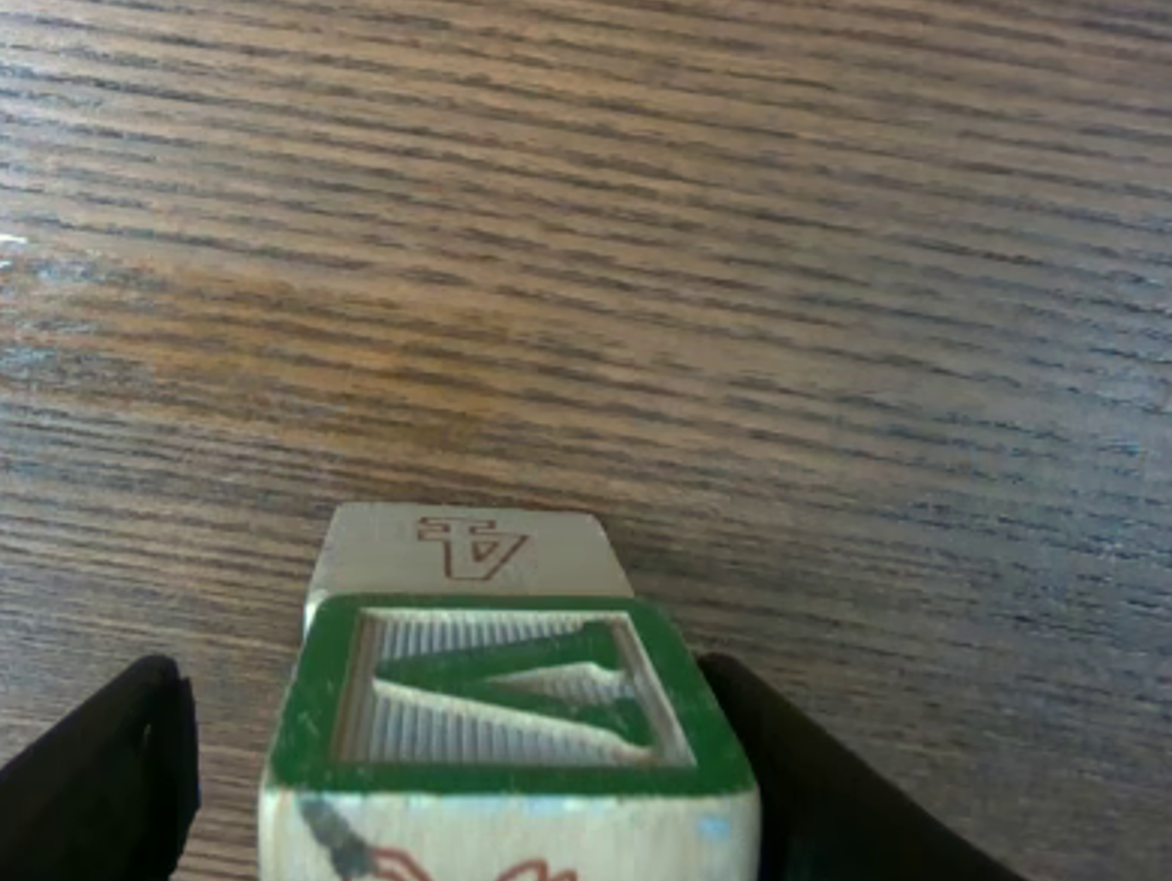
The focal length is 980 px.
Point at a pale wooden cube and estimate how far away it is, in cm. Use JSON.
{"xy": [512, 768], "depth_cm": 6.2}
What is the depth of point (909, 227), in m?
0.110
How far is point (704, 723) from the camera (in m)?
0.068
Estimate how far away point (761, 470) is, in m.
0.115
